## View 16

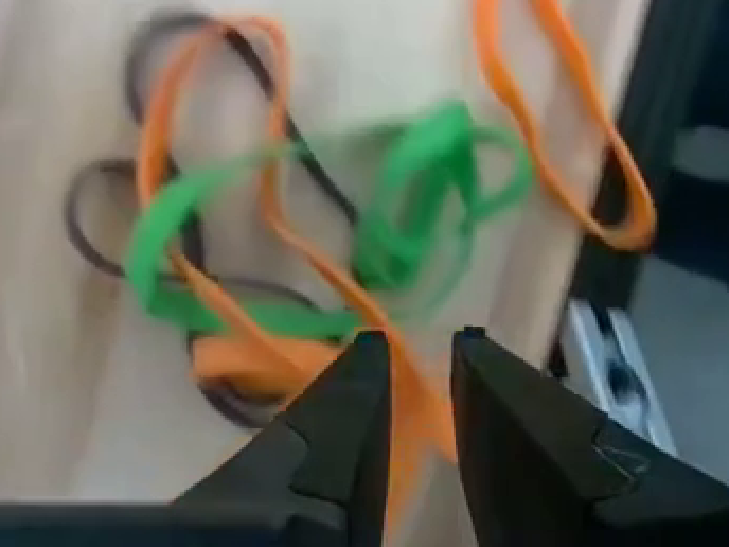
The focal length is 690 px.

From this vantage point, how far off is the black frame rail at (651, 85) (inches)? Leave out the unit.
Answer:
6
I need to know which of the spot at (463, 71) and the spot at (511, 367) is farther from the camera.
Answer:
spot at (463, 71)
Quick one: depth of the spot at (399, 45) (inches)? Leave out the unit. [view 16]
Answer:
5
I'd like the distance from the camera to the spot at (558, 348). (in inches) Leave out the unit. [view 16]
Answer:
6
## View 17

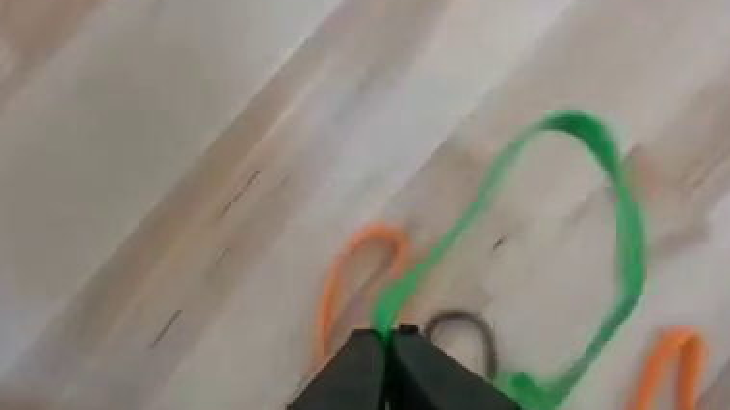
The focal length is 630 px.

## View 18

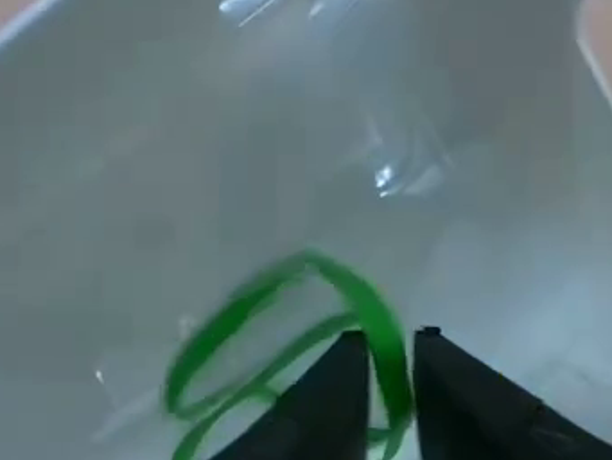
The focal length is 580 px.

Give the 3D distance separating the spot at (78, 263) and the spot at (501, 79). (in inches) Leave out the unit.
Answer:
5
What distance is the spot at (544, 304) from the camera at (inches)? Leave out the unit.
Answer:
6
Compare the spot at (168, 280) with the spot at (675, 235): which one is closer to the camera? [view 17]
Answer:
spot at (168, 280)
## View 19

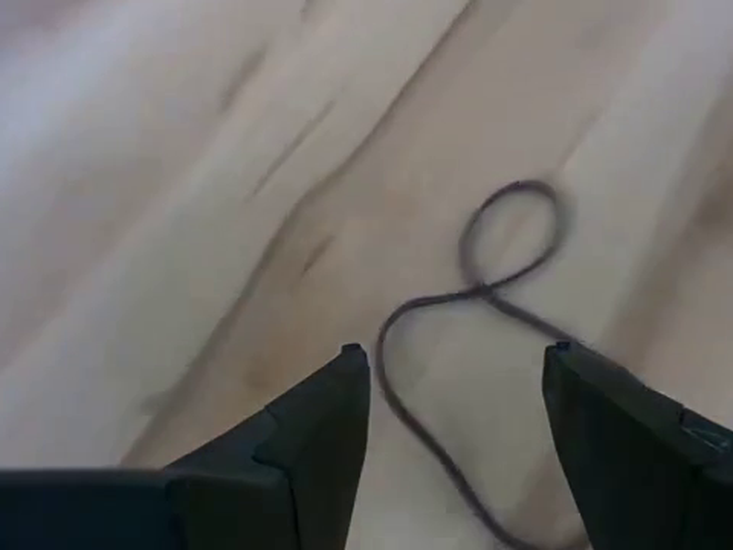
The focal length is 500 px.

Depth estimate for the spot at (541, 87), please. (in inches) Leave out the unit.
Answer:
6
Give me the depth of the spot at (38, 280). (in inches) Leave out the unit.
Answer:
5
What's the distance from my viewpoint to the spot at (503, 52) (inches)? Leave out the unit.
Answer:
6
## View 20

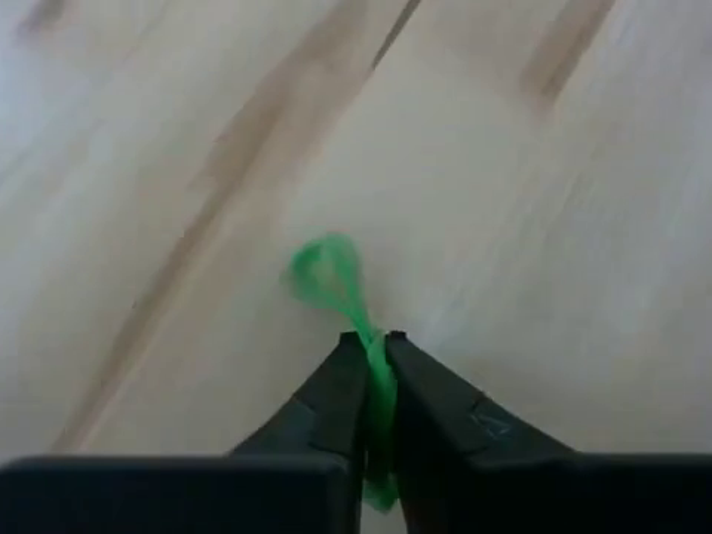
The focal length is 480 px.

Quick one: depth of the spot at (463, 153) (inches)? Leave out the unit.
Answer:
5
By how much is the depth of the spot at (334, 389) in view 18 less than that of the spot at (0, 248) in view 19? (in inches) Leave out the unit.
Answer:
2
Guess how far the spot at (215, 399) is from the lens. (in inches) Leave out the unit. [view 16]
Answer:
5
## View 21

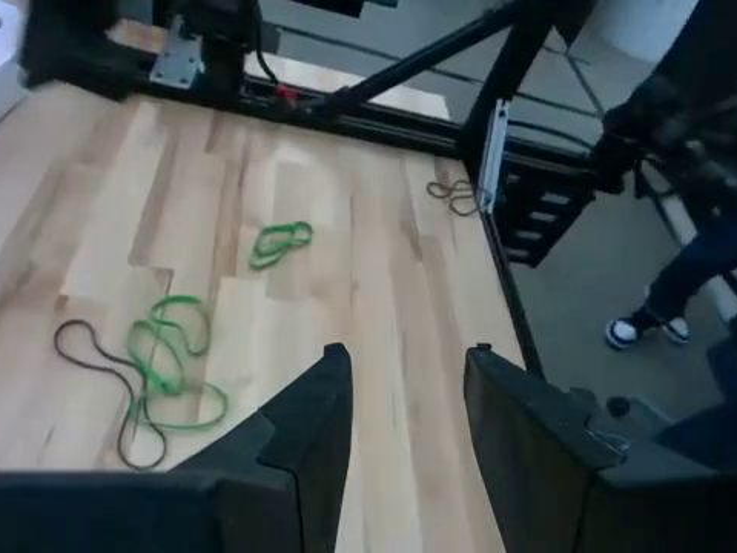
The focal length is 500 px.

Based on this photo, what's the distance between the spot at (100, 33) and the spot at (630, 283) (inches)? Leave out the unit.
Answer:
90
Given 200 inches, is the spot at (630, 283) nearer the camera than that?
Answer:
Yes
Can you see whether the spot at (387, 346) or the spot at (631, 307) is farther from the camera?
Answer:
spot at (631, 307)
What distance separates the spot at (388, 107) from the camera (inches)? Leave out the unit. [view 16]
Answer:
5
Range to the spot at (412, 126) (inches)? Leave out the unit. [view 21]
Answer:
29
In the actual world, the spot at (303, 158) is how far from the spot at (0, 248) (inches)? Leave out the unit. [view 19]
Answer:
3
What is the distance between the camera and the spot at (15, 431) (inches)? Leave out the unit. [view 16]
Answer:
5
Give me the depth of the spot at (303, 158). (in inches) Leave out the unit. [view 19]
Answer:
6
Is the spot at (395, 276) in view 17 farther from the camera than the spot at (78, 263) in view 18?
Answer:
Yes
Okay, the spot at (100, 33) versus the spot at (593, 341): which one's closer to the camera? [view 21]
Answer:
spot at (100, 33)
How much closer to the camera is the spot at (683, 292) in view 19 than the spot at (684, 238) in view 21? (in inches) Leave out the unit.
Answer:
94
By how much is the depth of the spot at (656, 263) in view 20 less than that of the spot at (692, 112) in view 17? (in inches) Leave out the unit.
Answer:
3
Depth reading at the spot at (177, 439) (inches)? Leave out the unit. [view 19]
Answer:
5
